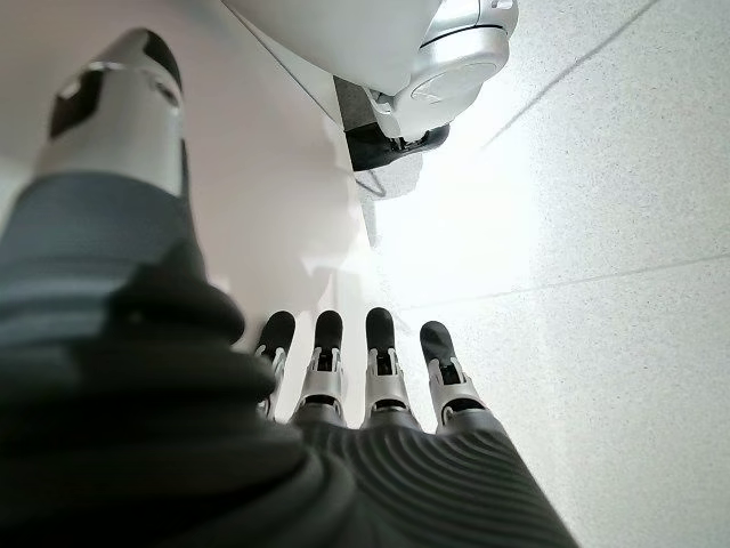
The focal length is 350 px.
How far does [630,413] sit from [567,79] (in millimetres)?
507

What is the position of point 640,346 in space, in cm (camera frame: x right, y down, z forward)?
(44.6, 13.8, 54.9)

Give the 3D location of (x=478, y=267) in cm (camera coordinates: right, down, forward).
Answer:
(22.2, 2.3, 58.2)

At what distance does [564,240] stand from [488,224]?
0.110 metres

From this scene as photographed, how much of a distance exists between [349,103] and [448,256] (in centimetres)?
28.3

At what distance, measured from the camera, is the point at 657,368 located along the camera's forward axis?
1.794 ft

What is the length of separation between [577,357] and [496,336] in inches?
4.65

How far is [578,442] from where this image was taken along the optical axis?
0.567m

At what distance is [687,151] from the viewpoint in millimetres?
516

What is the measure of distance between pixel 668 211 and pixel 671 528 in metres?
0.478

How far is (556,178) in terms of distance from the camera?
55.2 centimetres

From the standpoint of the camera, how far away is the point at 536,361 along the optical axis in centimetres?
57.5

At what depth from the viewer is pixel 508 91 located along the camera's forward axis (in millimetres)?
549

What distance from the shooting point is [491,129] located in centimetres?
55.8

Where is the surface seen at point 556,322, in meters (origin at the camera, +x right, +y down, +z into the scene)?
(0.334, 0.107, 0.567)

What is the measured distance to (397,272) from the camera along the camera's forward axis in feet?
1.971

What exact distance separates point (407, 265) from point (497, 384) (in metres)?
0.238

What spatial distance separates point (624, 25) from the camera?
0.515 m
